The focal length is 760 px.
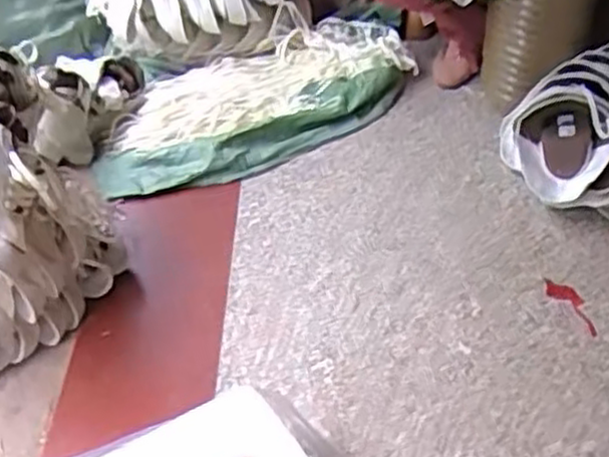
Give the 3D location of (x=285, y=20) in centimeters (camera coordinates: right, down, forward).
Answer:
(-3.5, -40.0, 152.1)

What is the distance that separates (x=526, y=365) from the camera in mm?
1053

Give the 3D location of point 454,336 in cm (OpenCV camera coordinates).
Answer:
(22.1, 15.9, 110.1)

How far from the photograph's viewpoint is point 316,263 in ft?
4.04

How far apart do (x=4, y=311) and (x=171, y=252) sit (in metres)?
0.31

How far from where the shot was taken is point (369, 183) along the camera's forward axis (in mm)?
1367

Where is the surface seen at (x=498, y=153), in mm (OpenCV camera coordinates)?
(353, -136, 1385)

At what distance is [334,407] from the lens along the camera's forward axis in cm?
101.9

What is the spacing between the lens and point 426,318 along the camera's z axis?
1.13 meters

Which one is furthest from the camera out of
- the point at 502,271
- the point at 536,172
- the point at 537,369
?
the point at 536,172

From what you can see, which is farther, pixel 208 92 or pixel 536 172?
pixel 208 92

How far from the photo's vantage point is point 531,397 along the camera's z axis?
3.307ft

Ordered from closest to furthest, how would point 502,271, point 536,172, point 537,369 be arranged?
point 537,369 < point 502,271 < point 536,172

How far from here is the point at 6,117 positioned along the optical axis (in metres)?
1.03

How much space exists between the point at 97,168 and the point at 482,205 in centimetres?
74.5

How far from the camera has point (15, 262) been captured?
3.338 feet

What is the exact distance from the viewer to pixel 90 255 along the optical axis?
1.23 meters

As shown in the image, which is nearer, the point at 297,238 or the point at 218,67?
the point at 297,238

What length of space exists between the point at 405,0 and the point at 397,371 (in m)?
0.84

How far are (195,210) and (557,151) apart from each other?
643 mm

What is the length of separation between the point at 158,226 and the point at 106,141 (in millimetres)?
269

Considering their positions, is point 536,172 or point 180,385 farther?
point 536,172

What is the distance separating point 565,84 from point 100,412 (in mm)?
919
